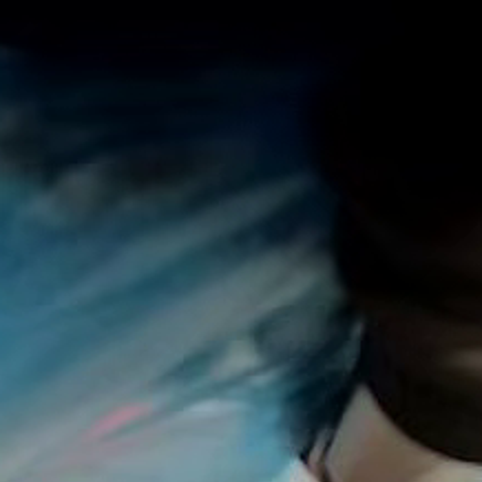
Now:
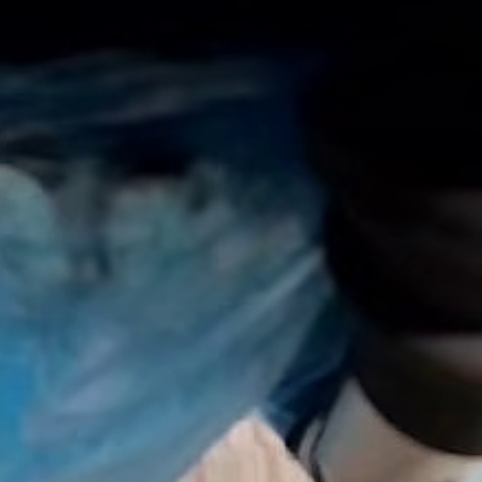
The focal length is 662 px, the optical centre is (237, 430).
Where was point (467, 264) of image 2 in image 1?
on the gripper
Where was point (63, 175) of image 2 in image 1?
moved
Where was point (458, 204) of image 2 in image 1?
on the gripper
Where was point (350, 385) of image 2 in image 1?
on the gripper
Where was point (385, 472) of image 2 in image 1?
on the gripper
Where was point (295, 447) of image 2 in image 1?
on the gripper
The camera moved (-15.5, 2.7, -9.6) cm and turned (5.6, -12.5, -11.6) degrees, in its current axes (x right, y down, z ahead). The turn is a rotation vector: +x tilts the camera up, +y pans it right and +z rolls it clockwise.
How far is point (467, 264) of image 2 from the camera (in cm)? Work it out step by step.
Match in image 1: it moves with the camera, so can't triangulate
Estimated depth ≈ 6.5 cm
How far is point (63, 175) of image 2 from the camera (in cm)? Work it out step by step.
Match in image 1: it moved, so can't triangulate
Estimated depth ≈ 9.4 cm
